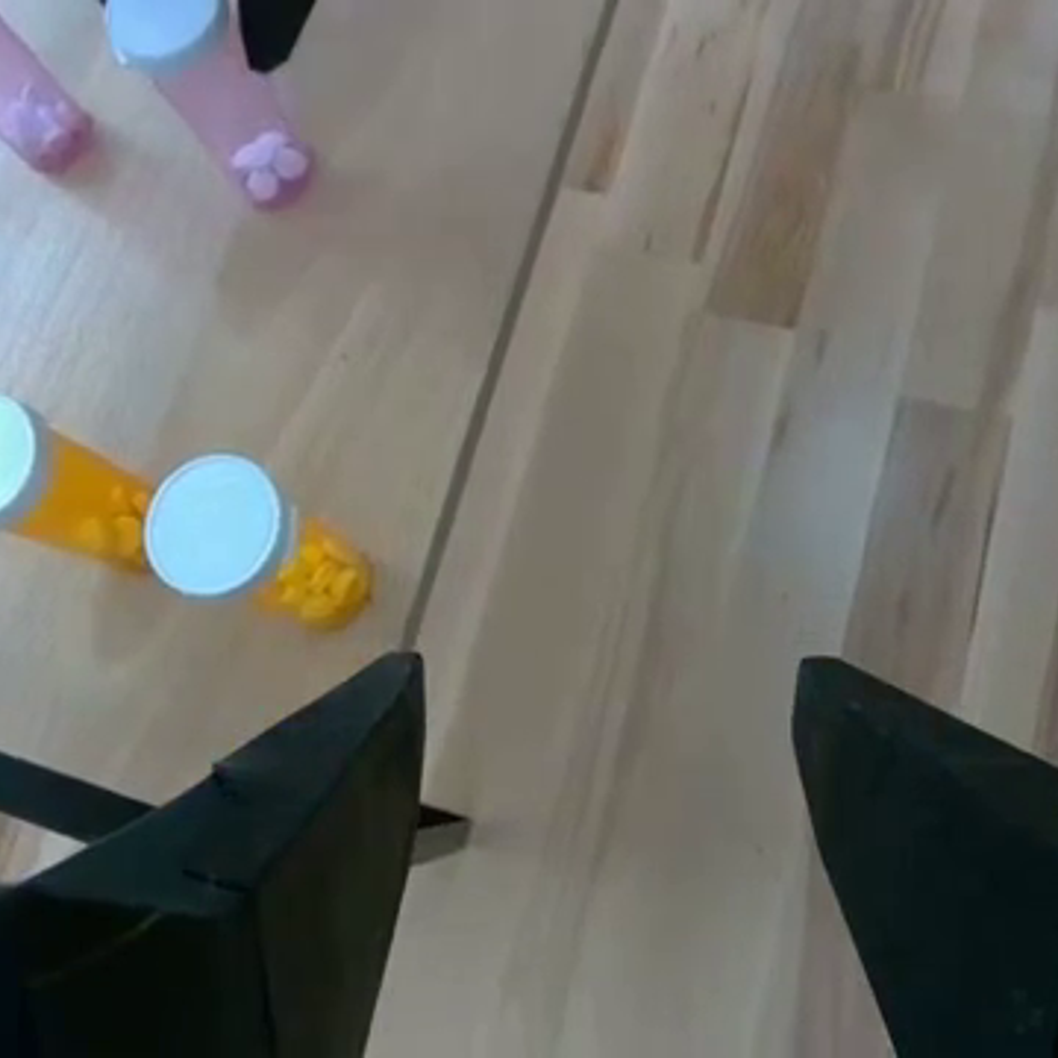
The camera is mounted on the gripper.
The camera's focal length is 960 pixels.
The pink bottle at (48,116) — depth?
0.259 m

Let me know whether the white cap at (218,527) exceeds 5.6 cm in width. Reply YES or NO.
NO

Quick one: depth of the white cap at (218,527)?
0.170 m

